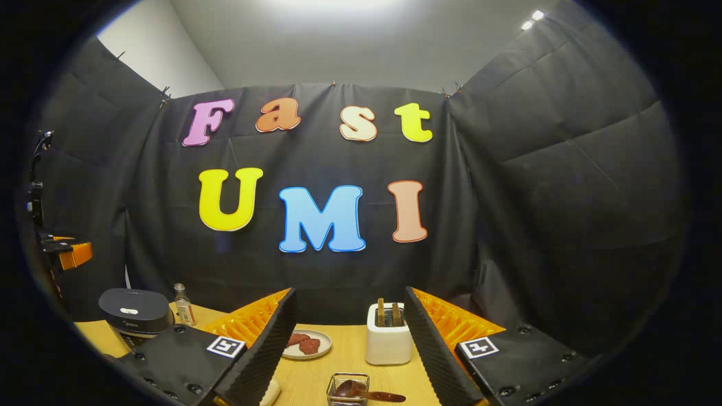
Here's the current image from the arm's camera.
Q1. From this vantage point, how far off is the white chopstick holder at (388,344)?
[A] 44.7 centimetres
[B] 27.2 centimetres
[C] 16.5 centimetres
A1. A

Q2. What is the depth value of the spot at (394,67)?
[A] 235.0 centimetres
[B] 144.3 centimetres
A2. A

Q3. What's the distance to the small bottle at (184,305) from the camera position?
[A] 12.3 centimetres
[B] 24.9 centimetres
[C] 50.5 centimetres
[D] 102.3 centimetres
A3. C

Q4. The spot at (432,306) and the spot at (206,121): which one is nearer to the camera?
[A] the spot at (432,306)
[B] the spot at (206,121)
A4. A

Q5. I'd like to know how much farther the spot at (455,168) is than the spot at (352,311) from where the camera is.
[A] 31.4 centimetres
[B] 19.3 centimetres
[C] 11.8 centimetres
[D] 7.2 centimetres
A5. B

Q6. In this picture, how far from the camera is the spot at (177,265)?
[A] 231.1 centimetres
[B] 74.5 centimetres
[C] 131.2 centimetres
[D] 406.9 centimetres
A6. B

